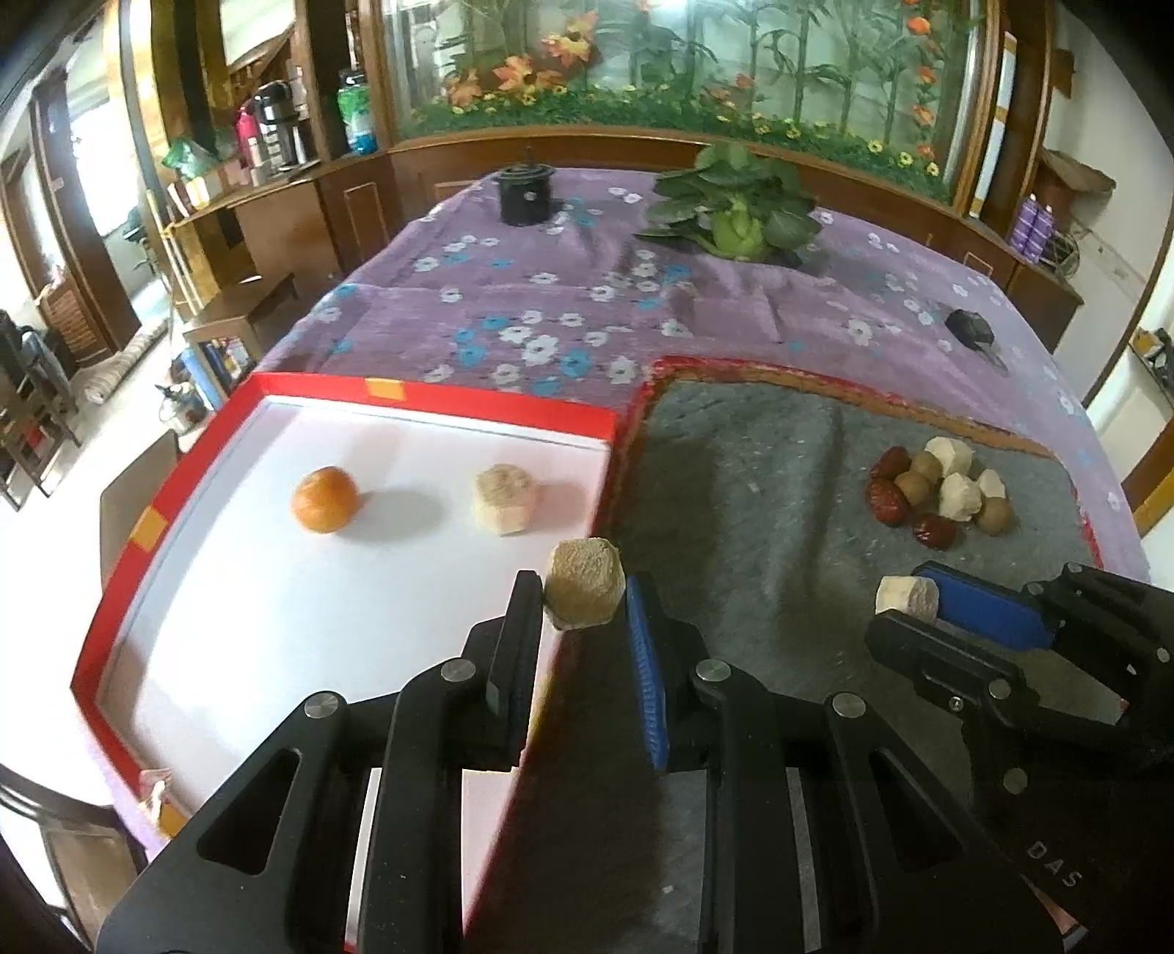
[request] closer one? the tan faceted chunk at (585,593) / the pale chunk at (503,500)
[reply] tan faceted chunk
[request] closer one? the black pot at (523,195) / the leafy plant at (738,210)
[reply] leafy plant
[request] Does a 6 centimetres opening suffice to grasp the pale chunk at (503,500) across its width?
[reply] Yes.
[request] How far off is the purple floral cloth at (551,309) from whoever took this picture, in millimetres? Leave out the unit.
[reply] 329
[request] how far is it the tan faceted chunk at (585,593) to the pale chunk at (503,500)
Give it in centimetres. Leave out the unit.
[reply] 8.4
